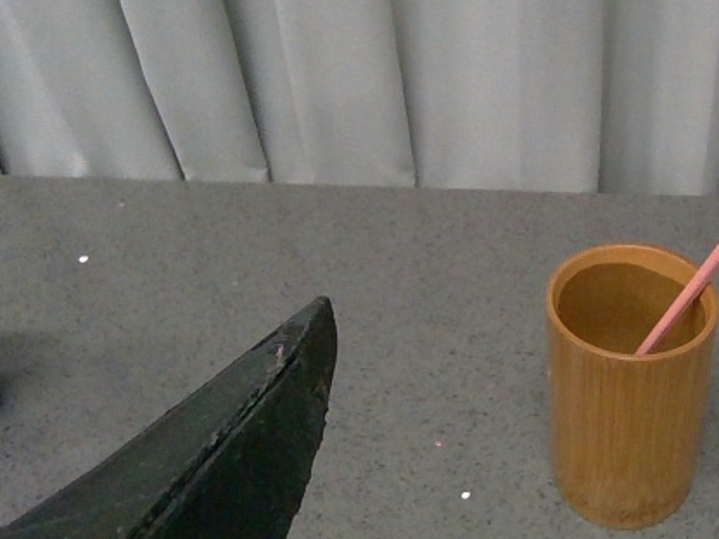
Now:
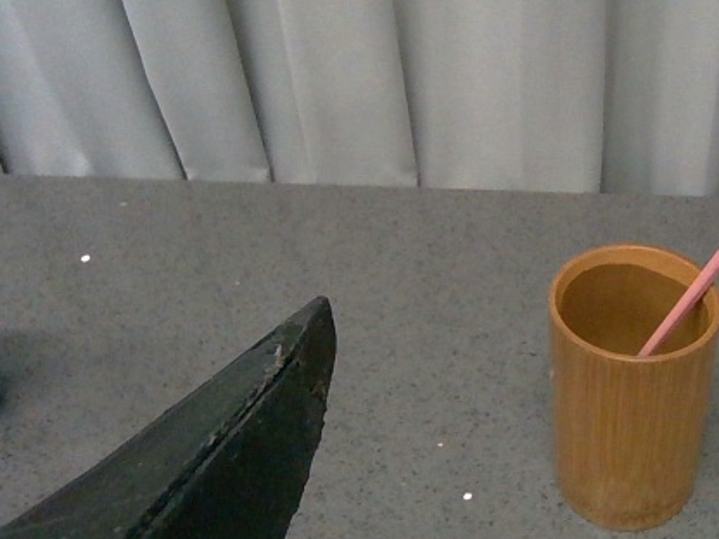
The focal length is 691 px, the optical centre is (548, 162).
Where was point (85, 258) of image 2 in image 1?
[83, 259]
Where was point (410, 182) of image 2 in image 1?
[408, 182]
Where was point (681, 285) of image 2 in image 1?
[678, 284]
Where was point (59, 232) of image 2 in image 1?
[57, 233]
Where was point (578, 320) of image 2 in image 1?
[575, 319]
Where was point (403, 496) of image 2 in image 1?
[401, 495]
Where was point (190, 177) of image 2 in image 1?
[188, 177]
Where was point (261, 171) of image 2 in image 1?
[259, 172]
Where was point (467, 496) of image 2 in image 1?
[465, 495]
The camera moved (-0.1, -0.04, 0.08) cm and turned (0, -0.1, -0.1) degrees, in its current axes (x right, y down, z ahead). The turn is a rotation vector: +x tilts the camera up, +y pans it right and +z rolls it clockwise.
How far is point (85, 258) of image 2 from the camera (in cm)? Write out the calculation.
In image 1: (83, 259)
Lens distortion: small
With the camera's turn undone = (83, 259) rotated by (0, 0.1, 0.1) degrees = (85, 258)
Disparity in x = 85 - 85 = 0 px, too small to triangulate
Depth ≈ 55.8 cm
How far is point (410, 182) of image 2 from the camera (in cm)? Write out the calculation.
In image 1: (408, 182)
Lens distortion: small
With the camera's turn undone = (408, 182) rotated by (0, 0.1, 0.1) degrees = (409, 182)
Disparity in x = 409 - 410 = -1 px, too small to triangulate
Depth ≈ 65.4 cm
